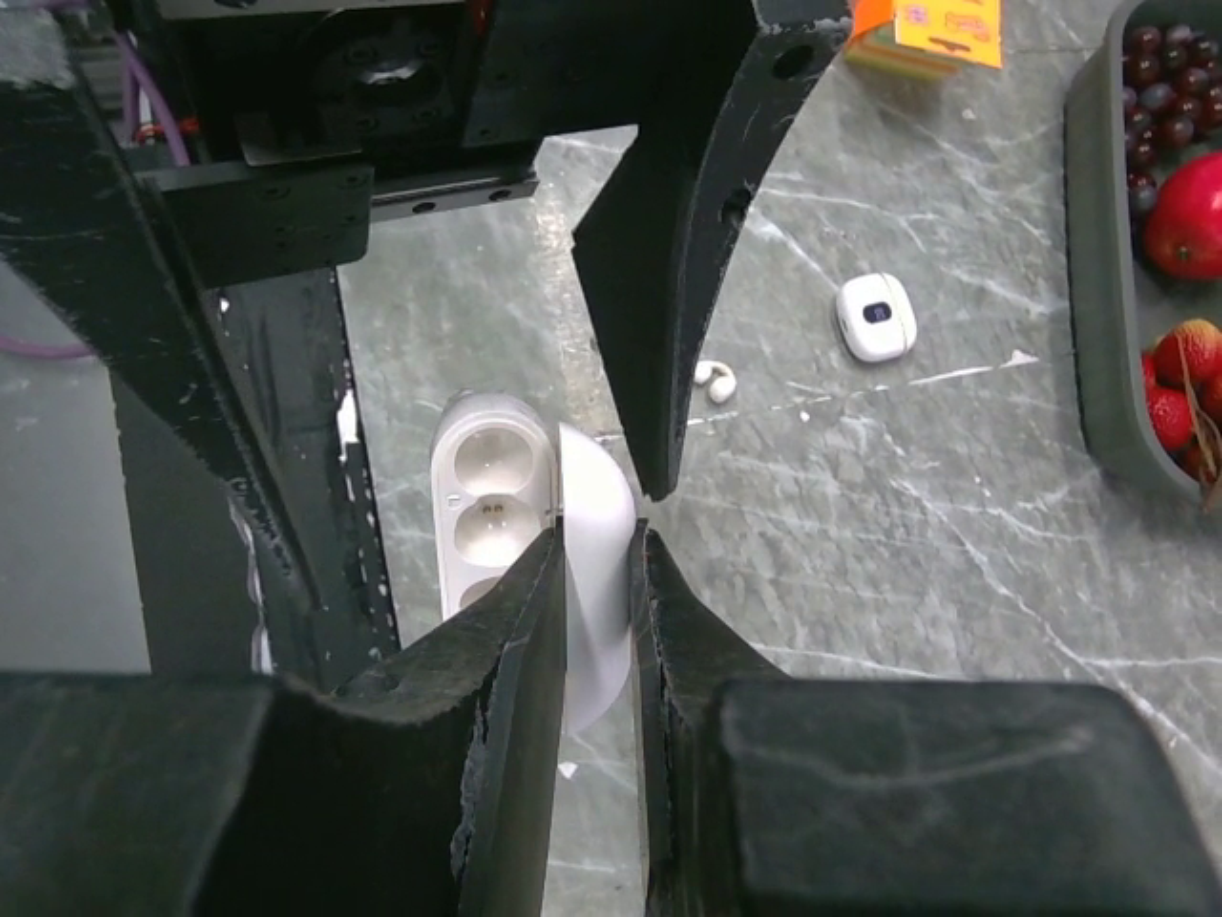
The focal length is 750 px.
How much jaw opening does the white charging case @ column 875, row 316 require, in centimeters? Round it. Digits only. 5
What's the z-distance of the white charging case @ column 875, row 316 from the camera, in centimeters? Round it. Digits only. 45
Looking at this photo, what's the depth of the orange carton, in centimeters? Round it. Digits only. 44
